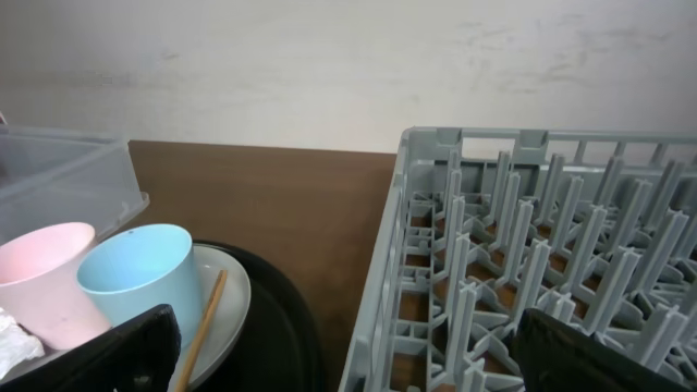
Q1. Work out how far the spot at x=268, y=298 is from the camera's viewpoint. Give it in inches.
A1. 12.8 in

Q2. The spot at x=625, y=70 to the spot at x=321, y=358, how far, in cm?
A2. 54.3 cm

